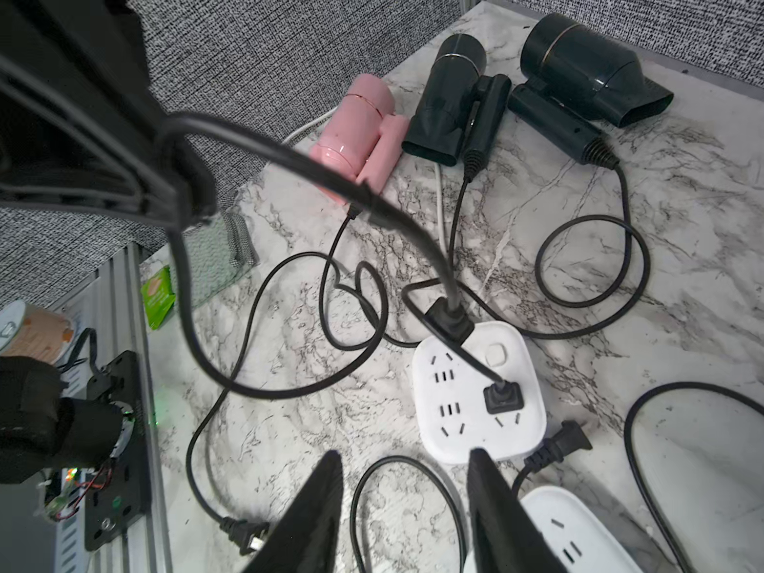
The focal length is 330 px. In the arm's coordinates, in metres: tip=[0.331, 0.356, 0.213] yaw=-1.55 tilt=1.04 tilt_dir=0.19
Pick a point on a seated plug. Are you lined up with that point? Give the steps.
Seated plug: at (502, 396)
Going straight down, the gripper lands at: (478, 490)
Gap right in the picture ≈ 0.028 m
Gap up in the picture ≈ 0.055 m
Picture right, in the arm's axes = (cos(yaw), sin(yaw)) = (cos(-1.55), sin(-1.55)) = (0.021, -1.000)
Picture up, in the arm's axes = (-sin(yaw), cos(yaw)) = (1.000, 0.021)
Move = gap right × picture right + gap up × picture up = 0.028 × (0.021, -1.000) + 0.055 × (1.000, 0.021) = (0.056, -0.027) m
New position = tip + move = (0.331, 0.356) + (0.056, -0.027) = (0.387, 0.329) m
Distance to move = √(0.056² + (-0.027)²) = 0.062 m
Lined up (within 0.02 m)? 0.062 ≥ 0.02, so no
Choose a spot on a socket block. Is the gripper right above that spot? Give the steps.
Socket block: at (476, 421)
Going straight down, the gripper lands at: (478, 490)
Gap right in the picture ≈ 0.007 m
Gap up in the picture ≈ 0.042 m
Picture right, in the arm's axes = (cos(yaw), sin(yaw)) = (cos(-1.55), sin(-1.55)) = (0.021, -1.000)
Picture up, in the arm's axes = (-sin(yaw), cos(yaw)) = (1.000, 0.021)
Move = gap right × picture right + gap up × picture up = 0.007 × (0.021, -1.000) + 0.042 × (1.000, 0.021) = (0.042, -0.006) m
New position = tip + move = (0.331, 0.356) + (0.042, -0.006) = (0.373, 0.350) m
Distance to move = √(0.042² + (-0.006)²) = 0.042 m
Lined up (within 0.02 m)? 0.042 ≥ 0.02, so no
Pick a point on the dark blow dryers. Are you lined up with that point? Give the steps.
Dark blow dryers: at (451, 86)
Going straight down, the gripper lands at: (478, 490)
Gap right in the picture ≈ 0.018 m (measured parallel to the ground, though from here the point appears left of the landing spot)
Gap up in the picture ≈ 0.388 m
Picture right, in the arm's axes = (cos(yaw), sin(yaw)) = (cos(-1.55), sin(-1.55)) = (0.021, -1.000)
Picture up, in the arm's axes = (-sin(yaw), cos(yaw)) = (1.000, 0.021)
Move = gap right × picture right + gap up × picture up = 0.018 × (0.021, -1.000) + 0.388 × (1.000, 0.021) = (0.388, -0.010) m
New position = tip + move = (0.331, 0.356) + (0.388, -0.010) = (0.719, 0.346) m
Distance to move = √(0.388² + (-0.010)²) = 0.388 m
Lined up (within 0.02 m)? 0.388 ≥ 0.02, so no
